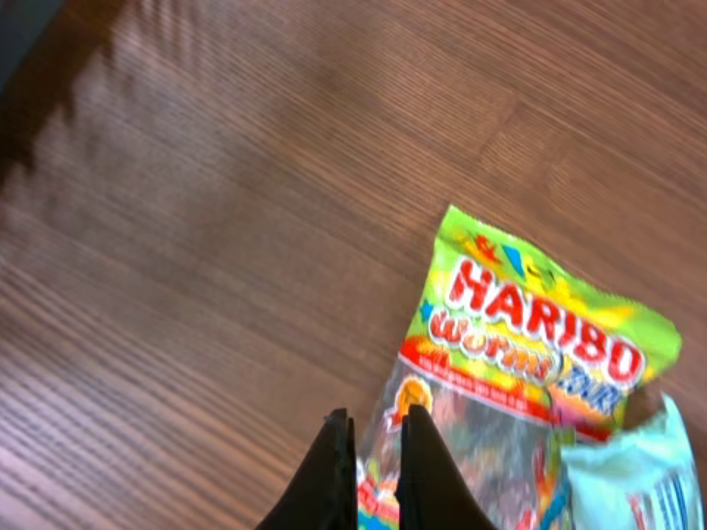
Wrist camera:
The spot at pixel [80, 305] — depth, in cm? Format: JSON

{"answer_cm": 26.2}

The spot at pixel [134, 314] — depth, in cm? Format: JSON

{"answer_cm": 26.2}

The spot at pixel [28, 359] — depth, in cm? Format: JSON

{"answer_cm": 26.1}

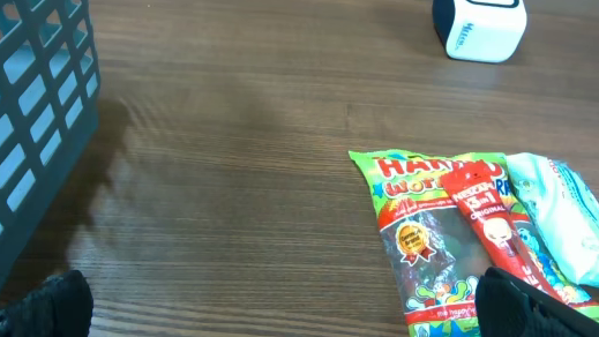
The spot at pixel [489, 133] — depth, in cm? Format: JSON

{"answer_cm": 39.0}

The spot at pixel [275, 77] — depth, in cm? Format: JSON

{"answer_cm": 41.1}

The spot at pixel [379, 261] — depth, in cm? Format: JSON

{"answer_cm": 27.9}

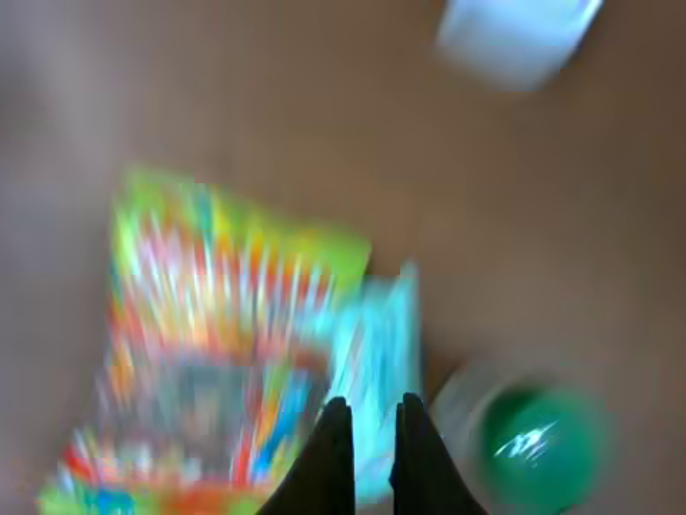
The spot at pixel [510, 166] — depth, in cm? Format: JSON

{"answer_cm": 34.6}

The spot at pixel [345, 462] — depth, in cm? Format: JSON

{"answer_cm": 8.0}

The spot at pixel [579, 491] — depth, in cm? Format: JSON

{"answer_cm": 24.1}

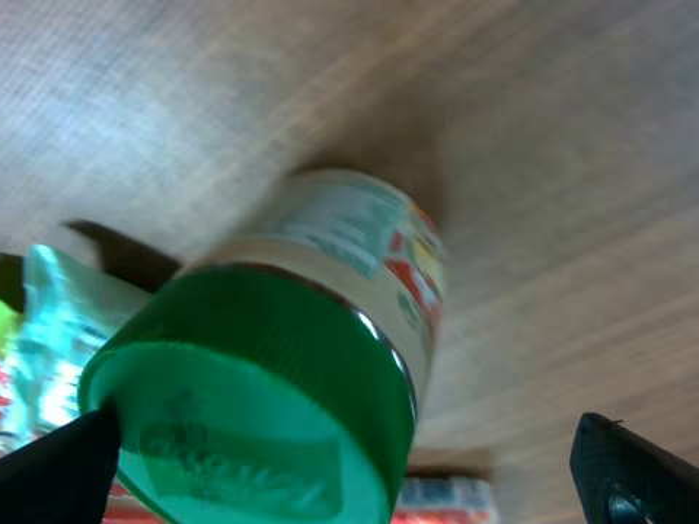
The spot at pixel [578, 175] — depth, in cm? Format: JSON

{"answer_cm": 14.4}

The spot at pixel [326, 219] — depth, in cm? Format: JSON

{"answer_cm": 11.8}

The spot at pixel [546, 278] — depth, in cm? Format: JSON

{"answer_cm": 16.4}

